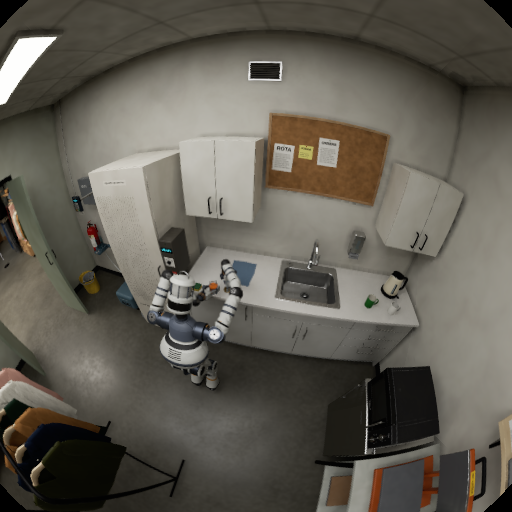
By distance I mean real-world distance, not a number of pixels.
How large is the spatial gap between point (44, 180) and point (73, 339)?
220.0 cm

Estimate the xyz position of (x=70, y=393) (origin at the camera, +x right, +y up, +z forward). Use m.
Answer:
(-2.140, -1.586, 1.295)

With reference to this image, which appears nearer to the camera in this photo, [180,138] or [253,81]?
[253,81]

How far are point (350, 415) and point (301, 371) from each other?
0.891 meters

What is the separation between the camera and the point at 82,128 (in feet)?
4.811

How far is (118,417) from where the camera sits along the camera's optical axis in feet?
4.237

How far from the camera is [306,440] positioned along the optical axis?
1.323 m

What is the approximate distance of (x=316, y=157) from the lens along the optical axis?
53.46 inches

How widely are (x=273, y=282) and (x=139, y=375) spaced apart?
177.3 cm

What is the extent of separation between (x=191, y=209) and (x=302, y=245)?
1.020m

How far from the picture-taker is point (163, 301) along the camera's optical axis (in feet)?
4.074

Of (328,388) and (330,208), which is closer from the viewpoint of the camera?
(330,208)

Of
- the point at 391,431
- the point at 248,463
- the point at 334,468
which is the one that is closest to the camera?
the point at 391,431

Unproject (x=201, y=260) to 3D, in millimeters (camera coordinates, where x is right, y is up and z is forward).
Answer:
(-518, -43, 1916)

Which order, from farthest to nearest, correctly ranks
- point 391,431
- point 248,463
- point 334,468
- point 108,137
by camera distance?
point 108,137
point 248,463
point 334,468
point 391,431

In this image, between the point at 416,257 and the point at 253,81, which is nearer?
the point at 253,81

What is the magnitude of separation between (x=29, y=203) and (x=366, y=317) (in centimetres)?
342.5

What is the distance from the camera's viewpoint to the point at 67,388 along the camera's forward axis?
4.349 feet

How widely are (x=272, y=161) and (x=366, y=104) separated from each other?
852mm

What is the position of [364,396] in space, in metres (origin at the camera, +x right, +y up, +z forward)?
(0.709, -0.919, 1.000)

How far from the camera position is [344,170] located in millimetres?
1362

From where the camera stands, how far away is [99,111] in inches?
52.78

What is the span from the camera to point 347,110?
110.0 centimetres
